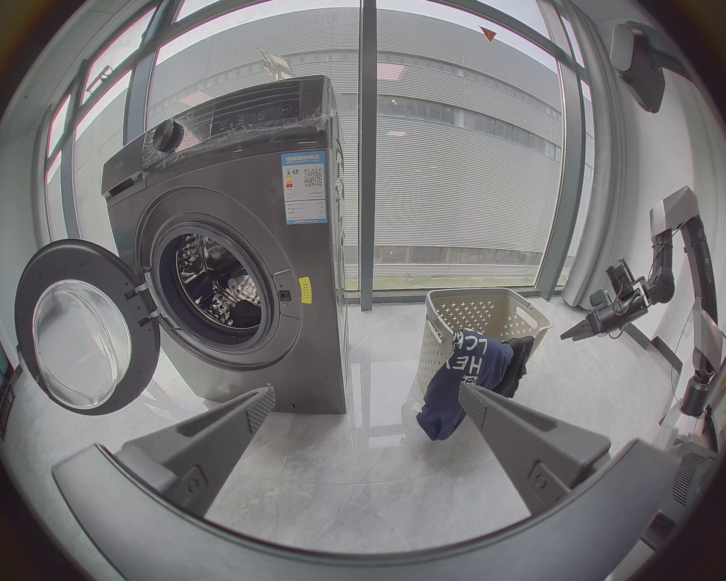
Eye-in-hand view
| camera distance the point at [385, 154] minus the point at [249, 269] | 578 millimetres |
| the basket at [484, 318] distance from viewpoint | 702 millimetres |
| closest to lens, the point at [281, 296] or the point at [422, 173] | The point at [281, 296] |
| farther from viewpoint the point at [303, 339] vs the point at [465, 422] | The point at [465, 422] |
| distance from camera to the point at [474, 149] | 900 millimetres |
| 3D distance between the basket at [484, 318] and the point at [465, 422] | 398 millimetres |
